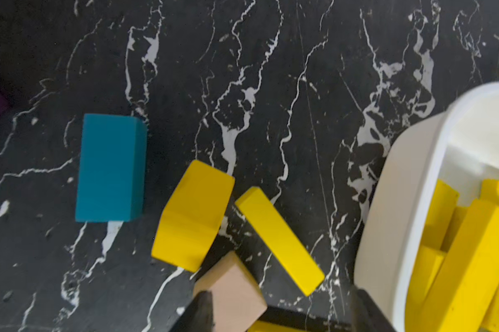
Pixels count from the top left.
### Is the miss distance between the gripper's straight path and the yellow bar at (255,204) greater than 2.8 cm? (yes/no)
no

### Which sideways direction, as seen in the image, moves the gripper away from the tan block at (238,301)?
right

### Taking the yellow bar as the starting point, is the tan block at (238,301) up or down in the frame?
down

### If the gripper moves 10 cm straight forward, do its fingertips overshoot the position level with the yellow bar? (yes/no)
yes

